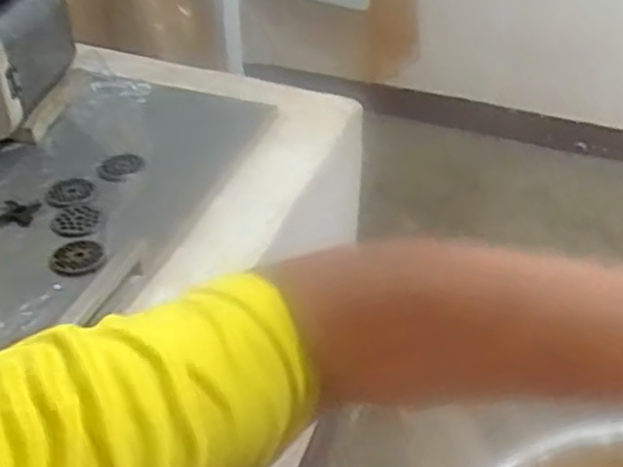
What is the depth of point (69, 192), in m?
1.073
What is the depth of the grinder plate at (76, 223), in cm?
103.7
